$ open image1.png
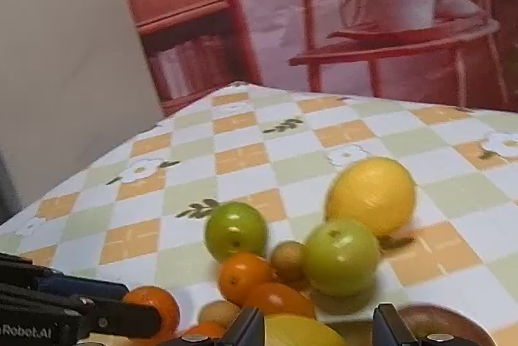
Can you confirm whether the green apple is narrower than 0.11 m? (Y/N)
Y

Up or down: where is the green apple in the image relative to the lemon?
down

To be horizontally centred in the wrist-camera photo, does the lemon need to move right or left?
left

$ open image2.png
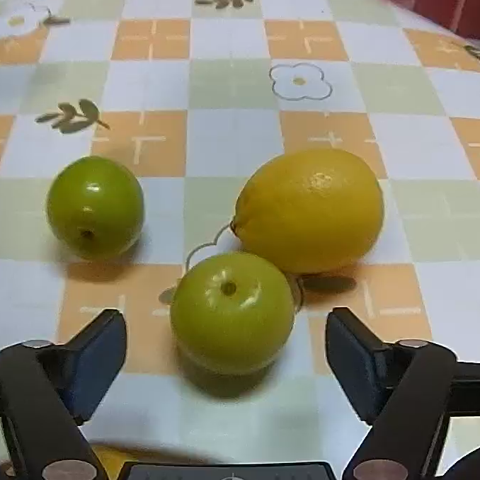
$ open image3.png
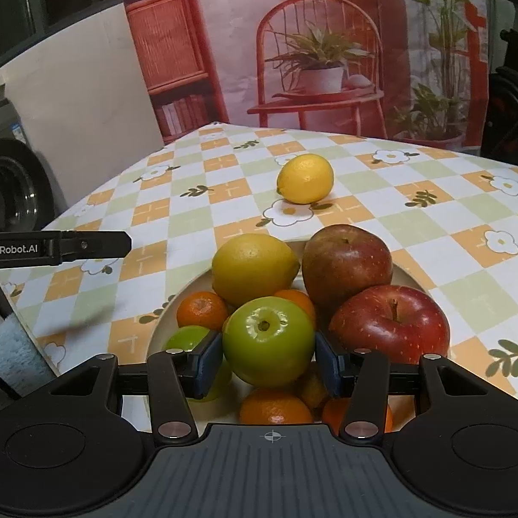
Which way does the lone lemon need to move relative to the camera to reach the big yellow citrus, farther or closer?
closer

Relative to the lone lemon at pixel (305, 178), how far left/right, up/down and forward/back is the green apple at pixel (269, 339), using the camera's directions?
left: 0.037 m / down: 0.118 m / back: 0.197 m

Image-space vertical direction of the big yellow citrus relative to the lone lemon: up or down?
down

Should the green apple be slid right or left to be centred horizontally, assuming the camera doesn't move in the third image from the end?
left

